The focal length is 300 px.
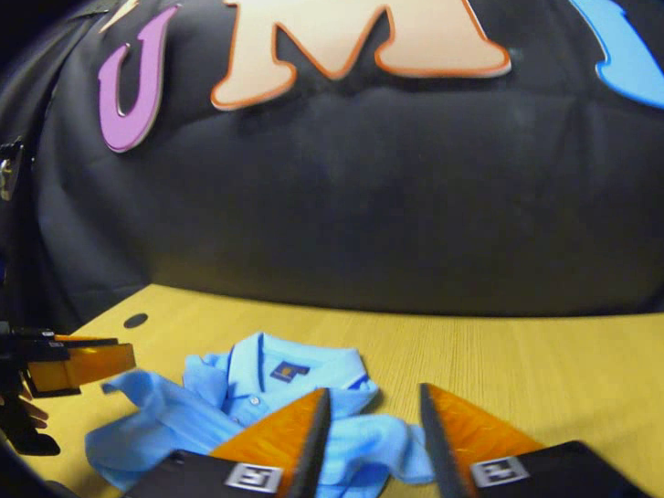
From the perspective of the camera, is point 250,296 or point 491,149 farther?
point 250,296

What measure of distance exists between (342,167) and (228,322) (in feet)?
0.999

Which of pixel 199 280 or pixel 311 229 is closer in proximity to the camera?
pixel 311 229

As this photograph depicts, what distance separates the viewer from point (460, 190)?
0.279 m

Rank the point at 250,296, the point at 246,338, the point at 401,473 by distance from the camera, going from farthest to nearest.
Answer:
1. the point at 250,296
2. the point at 246,338
3. the point at 401,473

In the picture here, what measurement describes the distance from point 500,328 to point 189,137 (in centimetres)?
52.3

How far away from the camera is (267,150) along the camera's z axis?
0.342m

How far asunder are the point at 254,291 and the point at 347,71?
386 mm

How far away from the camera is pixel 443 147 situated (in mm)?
267

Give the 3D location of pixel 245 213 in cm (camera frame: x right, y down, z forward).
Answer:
(-12.3, -5.8, 39.8)

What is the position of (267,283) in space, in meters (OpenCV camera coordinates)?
(-0.103, 0.060, 0.447)

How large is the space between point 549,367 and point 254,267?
422 millimetres

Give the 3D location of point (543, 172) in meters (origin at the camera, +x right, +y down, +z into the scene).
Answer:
(0.214, -0.096, 0.234)

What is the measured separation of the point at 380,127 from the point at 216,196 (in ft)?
0.844

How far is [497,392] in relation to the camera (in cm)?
20.8

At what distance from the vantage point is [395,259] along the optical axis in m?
0.343

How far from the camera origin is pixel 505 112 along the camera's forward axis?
0.225m

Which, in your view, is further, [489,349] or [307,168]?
[307,168]

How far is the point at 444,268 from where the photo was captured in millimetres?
324

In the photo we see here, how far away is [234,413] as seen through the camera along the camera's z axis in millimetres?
240

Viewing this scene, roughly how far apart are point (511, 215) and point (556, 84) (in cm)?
18.1

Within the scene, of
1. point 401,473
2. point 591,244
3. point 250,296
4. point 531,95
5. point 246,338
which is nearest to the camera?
point 401,473

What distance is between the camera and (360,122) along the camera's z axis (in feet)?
0.943
